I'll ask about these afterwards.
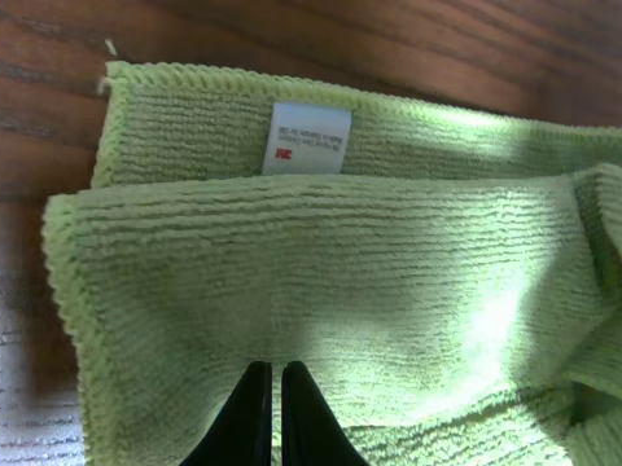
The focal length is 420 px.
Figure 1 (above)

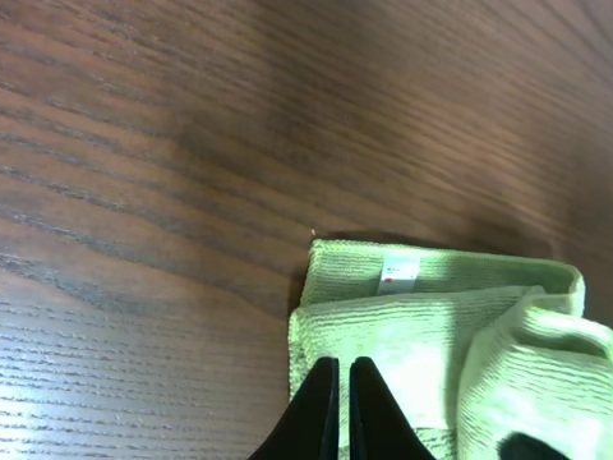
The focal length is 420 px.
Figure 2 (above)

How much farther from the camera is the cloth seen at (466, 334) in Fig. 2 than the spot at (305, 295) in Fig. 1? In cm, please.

8.2 cm.

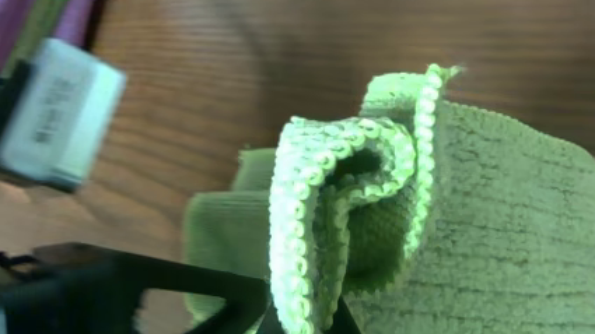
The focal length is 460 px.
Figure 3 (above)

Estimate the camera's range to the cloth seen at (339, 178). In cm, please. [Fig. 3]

About 8.9 cm.

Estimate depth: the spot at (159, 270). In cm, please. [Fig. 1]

About 7.6 cm.

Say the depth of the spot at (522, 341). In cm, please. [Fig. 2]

About 15.1 cm.

